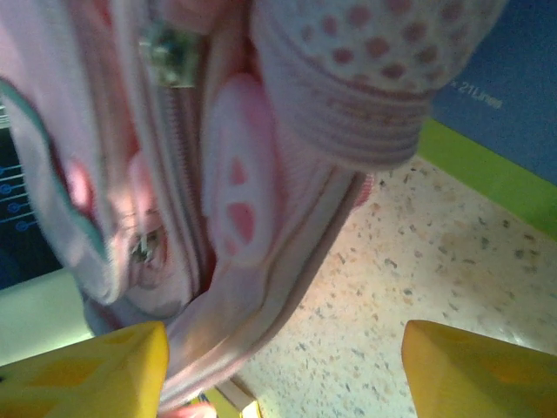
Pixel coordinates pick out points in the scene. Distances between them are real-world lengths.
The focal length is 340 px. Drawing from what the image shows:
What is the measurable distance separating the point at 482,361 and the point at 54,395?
0.080 metres

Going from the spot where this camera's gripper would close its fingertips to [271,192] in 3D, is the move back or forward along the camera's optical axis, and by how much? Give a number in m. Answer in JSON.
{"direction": "back", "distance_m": 0.024}

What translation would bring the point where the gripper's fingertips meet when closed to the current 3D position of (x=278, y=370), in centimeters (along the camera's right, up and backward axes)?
(-0.2, -6.1, -11.2)

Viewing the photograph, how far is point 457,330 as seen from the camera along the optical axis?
82 mm

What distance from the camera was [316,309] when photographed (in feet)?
0.505

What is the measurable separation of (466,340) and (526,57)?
0.060 m

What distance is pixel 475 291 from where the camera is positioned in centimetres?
9.3

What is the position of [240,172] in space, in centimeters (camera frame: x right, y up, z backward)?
(-0.8, 0.8, -7.1)

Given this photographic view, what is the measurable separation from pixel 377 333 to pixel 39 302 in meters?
0.468

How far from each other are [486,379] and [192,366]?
0.073 metres

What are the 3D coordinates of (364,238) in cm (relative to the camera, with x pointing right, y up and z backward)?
(2.9, -0.9, -11.8)

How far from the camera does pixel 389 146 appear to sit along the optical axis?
0.060m

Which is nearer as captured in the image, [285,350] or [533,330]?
[533,330]

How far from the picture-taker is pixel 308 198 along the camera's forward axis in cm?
6.7

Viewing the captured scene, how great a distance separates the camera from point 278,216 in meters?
0.071

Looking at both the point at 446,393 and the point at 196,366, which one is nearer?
the point at 446,393

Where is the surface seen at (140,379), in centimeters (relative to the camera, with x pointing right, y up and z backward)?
(-3.2, -3.8, -7.7)

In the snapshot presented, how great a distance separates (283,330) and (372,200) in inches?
4.14

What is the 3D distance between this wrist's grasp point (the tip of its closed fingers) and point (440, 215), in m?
0.055

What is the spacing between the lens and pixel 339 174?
65 millimetres

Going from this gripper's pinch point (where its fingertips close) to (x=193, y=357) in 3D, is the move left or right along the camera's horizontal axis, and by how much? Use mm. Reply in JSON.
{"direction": "left", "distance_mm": 26}

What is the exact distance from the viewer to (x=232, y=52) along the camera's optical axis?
6.8 centimetres

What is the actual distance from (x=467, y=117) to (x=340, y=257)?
68 millimetres

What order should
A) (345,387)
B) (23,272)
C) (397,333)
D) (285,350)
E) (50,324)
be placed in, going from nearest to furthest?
(397,333), (345,387), (285,350), (50,324), (23,272)

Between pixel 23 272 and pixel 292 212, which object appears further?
pixel 23 272

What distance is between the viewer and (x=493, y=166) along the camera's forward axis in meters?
0.077

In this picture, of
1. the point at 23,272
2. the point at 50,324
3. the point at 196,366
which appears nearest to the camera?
the point at 196,366
